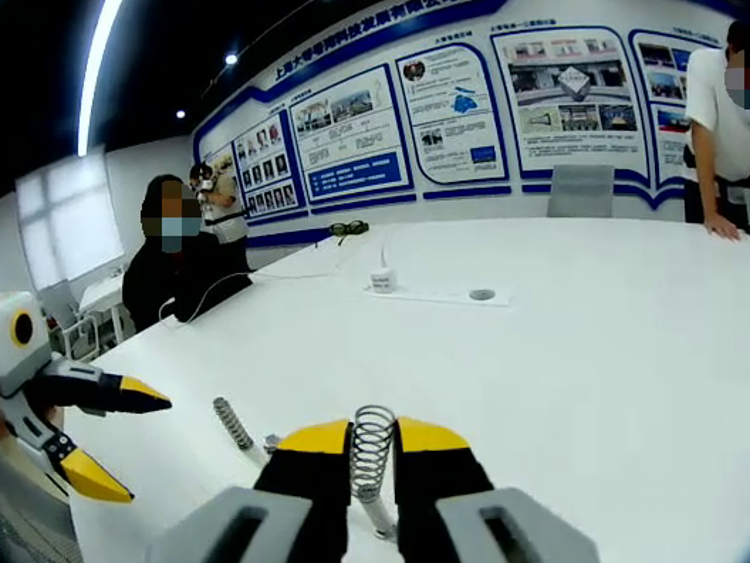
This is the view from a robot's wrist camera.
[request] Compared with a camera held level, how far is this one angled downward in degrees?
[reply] Approx. 20 deg
